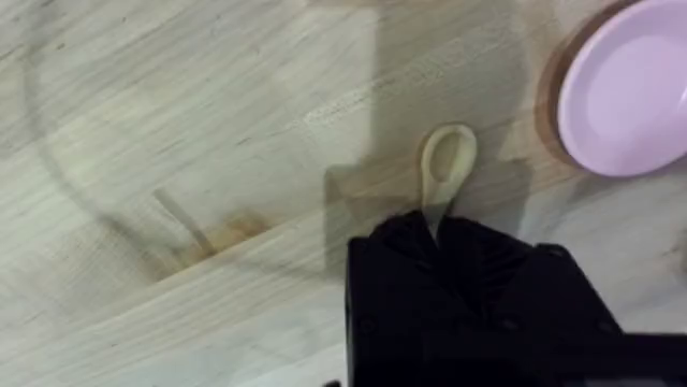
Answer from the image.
1. Give the depth of the pale wooden spoon located at 444,162 relative to the camera.
1: 19.7 centimetres
2: 13.8 centimetres
1
2. Give me the depth of the pink plate located at 633,102.
1: 18.2 centimetres
2: 11.3 centimetres
3: 47.4 centimetres
4: 29.4 centimetres
1
3. Tell which is farther away: the point at 87,315 or the point at 608,87.
1: the point at 608,87
2: the point at 87,315
2
4. Between the pale wooden spoon located at 444,162 and the point at 507,160, how far is it?
1: 3.1 centimetres
2: 6.0 centimetres
1
